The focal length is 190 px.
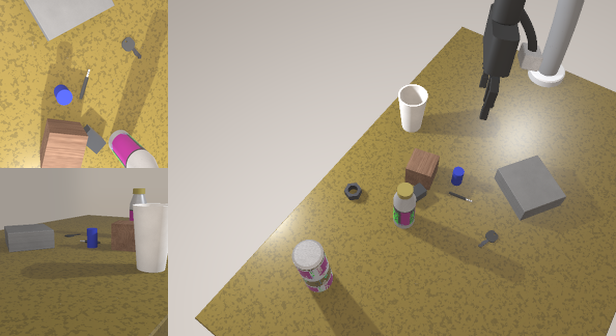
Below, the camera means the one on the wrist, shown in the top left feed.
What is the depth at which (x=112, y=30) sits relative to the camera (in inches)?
12.85

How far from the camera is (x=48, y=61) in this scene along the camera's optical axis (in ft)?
1.019

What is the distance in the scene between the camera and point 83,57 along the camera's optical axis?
323mm

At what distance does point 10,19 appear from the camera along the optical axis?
286mm

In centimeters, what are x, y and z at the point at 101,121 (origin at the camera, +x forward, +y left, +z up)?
(35.2, -3.2, -6.8)

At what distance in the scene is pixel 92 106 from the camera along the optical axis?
0.343m

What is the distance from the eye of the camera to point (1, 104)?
0.306m

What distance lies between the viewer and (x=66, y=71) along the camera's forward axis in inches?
12.61

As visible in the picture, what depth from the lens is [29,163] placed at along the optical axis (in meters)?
0.334

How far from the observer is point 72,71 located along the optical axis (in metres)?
0.323
